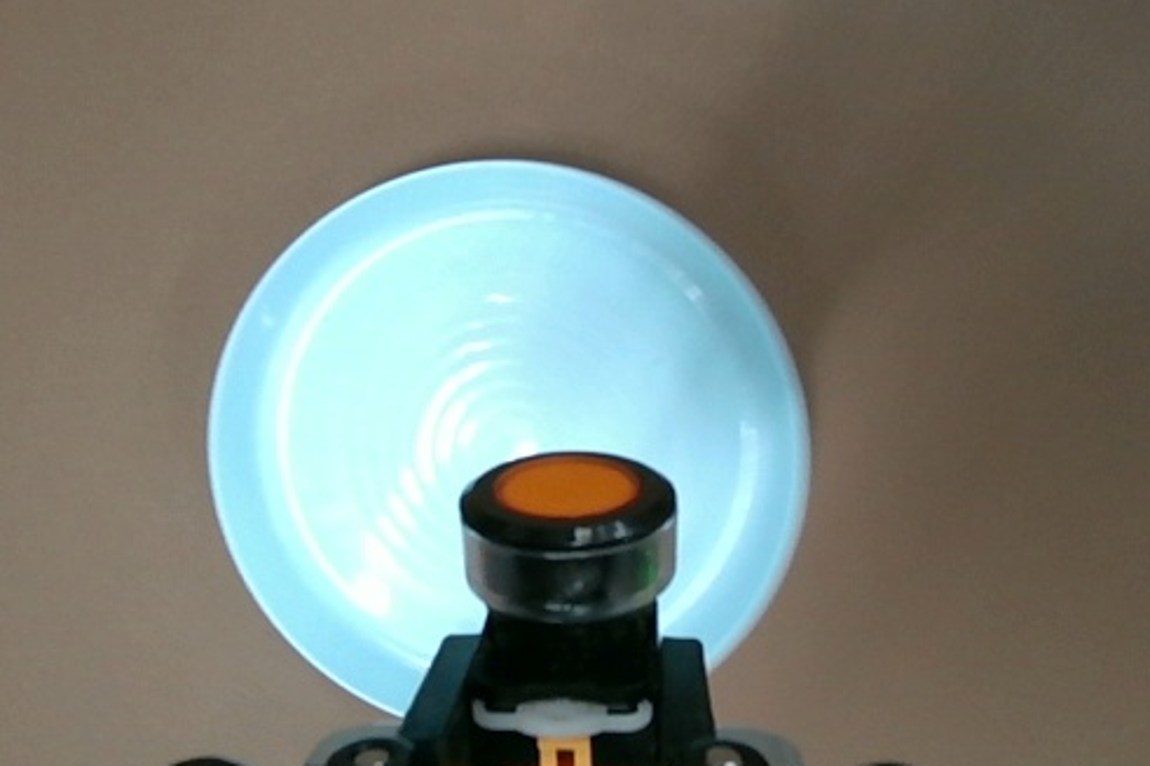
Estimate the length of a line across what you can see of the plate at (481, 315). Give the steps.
True span ≈ 18.3 cm
Opposite edges: (212, 472), (798, 380)
Span in the image = √((798 - 212)² + (472 - 380)²) = 593 px
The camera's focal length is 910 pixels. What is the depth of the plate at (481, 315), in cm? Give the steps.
Distance = focal length × true span / span in the image = 910 × 18.3 / 593 = 28.1 cm
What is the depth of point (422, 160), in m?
0.28
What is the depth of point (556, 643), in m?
0.14
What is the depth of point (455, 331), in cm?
28.4
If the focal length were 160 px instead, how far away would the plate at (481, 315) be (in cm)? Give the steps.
Distance = focal length × true span / span in the image = 160 × 18.3 / 593 = 4.9 cm
